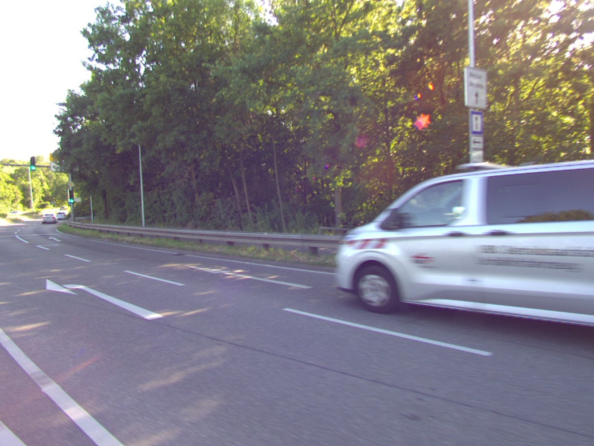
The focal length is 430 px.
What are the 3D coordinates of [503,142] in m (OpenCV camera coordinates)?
(5.60, -2.15, 12.29)

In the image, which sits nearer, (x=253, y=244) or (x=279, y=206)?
(x=253, y=244)

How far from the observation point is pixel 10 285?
8.68 meters

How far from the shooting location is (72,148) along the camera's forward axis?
29.0 metres

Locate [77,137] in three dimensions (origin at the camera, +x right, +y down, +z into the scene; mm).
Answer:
(-14715, -5556, 27503)

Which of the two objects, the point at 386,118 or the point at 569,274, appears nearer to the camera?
the point at 569,274

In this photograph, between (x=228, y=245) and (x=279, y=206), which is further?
(x=279, y=206)

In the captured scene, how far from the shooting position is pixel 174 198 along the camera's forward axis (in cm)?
2412

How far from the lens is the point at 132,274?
10322mm

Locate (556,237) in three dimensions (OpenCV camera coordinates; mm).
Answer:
(2677, 145, 4754)

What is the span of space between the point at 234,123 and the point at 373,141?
5287 millimetres

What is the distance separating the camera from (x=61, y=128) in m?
29.4

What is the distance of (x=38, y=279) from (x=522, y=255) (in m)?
9.42

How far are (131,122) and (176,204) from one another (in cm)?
603

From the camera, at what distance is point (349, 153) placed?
48.2ft

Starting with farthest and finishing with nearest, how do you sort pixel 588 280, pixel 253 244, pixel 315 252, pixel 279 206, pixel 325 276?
pixel 279 206 > pixel 253 244 > pixel 315 252 > pixel 325 276 > pixel 588 280

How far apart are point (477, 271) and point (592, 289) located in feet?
3.56

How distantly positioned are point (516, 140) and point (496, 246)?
8.83 metres

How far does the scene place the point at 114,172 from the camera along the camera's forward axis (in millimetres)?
33287

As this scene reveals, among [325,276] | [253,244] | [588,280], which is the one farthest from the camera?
[253,244]

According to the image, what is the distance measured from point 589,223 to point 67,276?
991cm

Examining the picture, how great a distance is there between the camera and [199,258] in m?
13.9

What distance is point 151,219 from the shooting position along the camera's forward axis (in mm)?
28651
